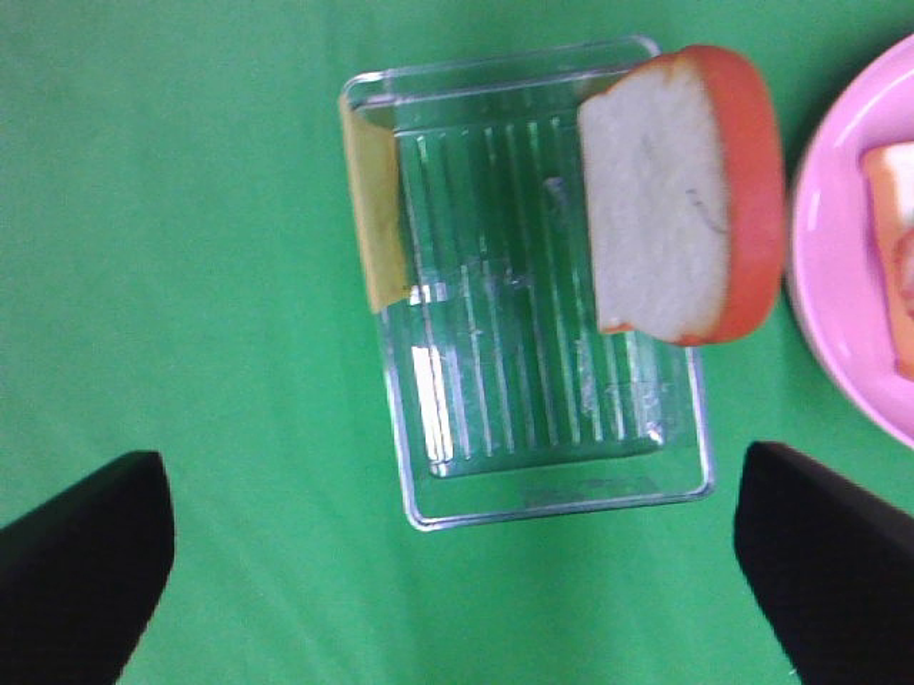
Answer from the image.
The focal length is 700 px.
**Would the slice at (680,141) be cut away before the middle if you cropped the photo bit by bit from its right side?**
yes

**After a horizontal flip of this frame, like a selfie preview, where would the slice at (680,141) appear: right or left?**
left

